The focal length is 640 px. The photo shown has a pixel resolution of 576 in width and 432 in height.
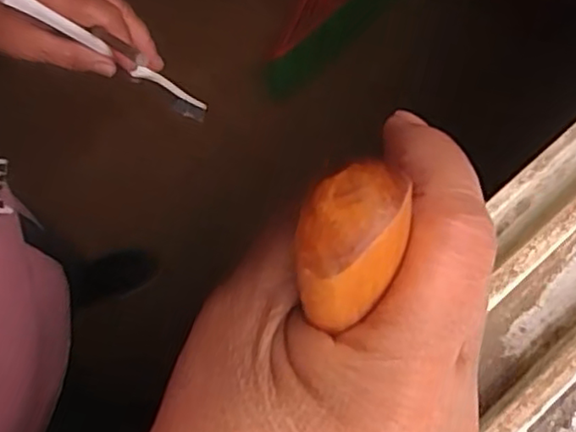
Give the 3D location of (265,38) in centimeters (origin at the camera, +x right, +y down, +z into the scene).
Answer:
(-5.0, -38.6, 138.9)

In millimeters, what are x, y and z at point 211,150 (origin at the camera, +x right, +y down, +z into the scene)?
(-191, -163, 1583)

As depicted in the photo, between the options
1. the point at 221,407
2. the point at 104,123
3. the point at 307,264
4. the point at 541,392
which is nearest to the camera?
the point at 307,264

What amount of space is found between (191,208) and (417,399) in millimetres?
1504

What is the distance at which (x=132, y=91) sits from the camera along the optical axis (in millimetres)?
1532

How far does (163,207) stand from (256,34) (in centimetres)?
49.4

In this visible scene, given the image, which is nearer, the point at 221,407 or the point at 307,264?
the point at 307,264

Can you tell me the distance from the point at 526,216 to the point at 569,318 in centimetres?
5.3

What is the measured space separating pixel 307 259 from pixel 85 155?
5.076ft

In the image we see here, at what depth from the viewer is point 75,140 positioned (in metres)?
1.558

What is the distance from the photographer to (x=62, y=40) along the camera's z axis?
0.398 meters

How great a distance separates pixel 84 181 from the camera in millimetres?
1582

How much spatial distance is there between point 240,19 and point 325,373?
4.402 feet

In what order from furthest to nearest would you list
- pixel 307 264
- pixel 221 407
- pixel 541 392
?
pixel 541 392 → pixel 221 407 → pixel 307 264

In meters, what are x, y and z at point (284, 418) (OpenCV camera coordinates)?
(-0.001, 0.042, 0.136)

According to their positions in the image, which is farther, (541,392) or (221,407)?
(541,392)

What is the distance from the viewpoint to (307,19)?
4.512ft

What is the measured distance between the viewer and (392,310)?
5.05 inches

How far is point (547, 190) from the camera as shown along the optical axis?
329 mm

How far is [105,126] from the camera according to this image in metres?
1.552

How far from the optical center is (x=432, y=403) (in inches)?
5.17

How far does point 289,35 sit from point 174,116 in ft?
1.196
